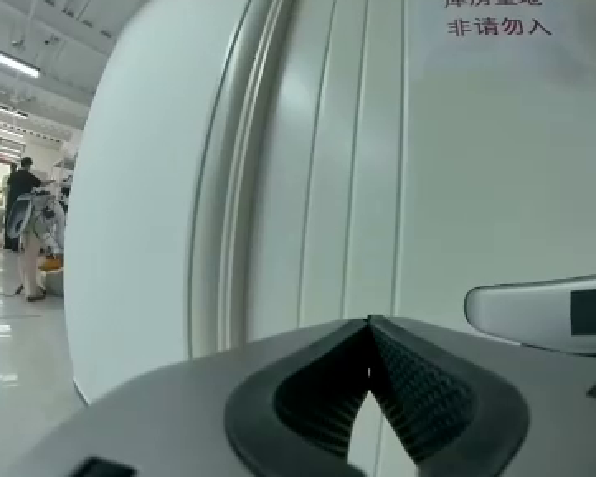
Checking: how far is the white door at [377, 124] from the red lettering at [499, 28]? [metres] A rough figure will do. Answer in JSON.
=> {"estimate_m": 0.28}
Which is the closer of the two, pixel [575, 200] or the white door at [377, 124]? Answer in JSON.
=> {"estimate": "pixel [575, 200]"}
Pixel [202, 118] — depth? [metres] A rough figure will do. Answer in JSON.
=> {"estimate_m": 0.54}
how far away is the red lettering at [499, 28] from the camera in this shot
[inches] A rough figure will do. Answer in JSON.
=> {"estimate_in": 9}
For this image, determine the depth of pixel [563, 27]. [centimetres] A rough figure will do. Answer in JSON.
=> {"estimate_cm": 17}
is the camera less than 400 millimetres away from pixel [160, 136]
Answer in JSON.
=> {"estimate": false}
